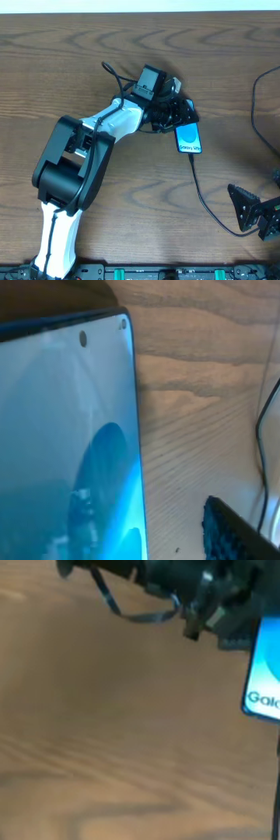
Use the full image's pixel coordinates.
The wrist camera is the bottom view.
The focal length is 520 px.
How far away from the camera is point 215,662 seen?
446 millimetres

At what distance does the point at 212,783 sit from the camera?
39.2cm

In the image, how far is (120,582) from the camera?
0.555m

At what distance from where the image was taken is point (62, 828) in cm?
43.6

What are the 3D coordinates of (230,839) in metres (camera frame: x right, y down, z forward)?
(0.064, 0.098, 0.365)

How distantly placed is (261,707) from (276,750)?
0.034 meters

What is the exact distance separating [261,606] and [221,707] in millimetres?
106

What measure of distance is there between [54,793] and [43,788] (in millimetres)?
14

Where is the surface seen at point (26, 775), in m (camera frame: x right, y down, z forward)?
(-0.097, 0.066, 0.482)

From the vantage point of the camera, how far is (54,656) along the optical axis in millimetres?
545

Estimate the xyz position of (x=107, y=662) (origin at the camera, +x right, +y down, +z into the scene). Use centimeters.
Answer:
(-2.9, -3.6, 50.6)

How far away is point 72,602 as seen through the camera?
1.887ft

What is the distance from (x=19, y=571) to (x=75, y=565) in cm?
32.2

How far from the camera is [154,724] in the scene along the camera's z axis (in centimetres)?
44.4

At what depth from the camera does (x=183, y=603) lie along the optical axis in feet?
1.216

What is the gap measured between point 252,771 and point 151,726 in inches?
3.98

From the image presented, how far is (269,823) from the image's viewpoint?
1.169 feet

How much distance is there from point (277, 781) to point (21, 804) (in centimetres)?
22.4
